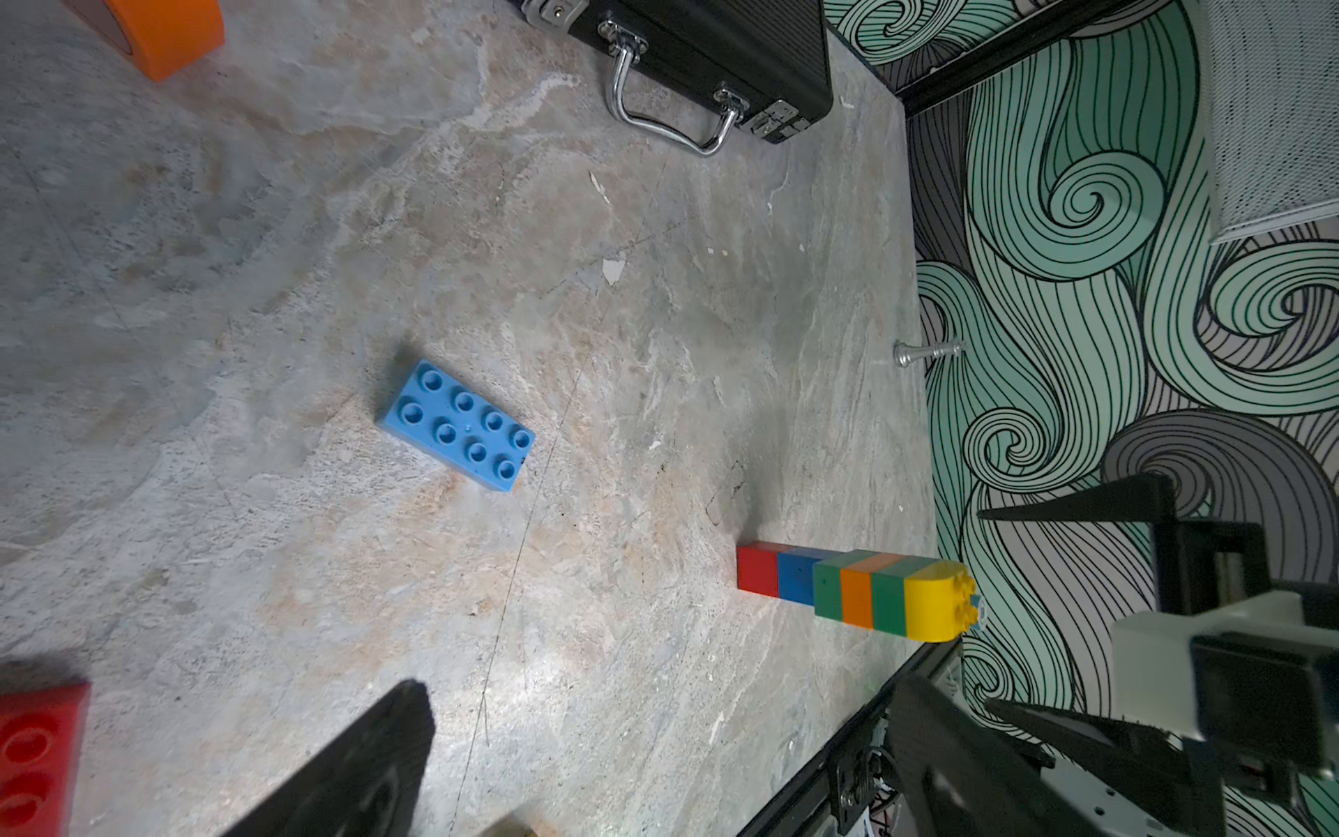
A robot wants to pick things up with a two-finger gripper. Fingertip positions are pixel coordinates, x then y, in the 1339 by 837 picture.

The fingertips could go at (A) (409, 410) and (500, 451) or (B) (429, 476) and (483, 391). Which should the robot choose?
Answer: B

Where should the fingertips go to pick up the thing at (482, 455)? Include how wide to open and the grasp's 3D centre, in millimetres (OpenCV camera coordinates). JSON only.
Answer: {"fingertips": [[427, 485], [483, 383]], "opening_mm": 54, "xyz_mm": [-100, 2, 231]}

